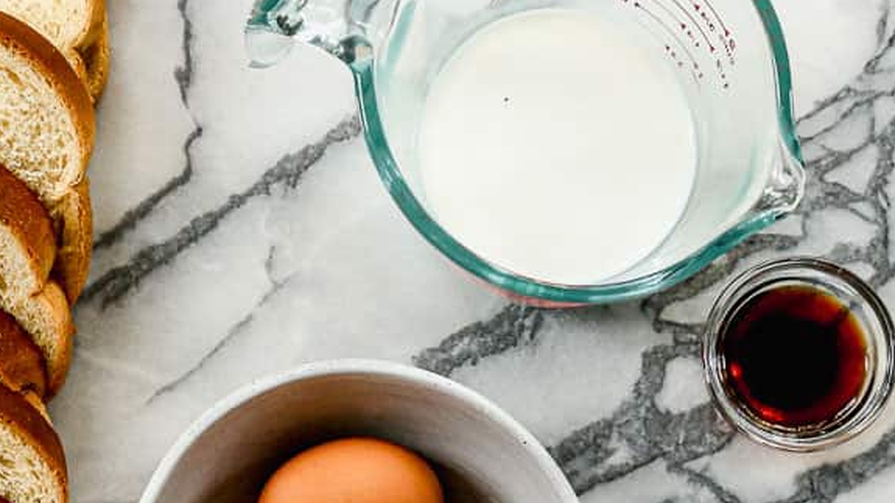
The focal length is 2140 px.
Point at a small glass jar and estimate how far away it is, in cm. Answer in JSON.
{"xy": [855, 312], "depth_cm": 65.5}
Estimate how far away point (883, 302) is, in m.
0.663
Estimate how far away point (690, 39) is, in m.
0.629
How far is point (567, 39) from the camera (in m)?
0.631
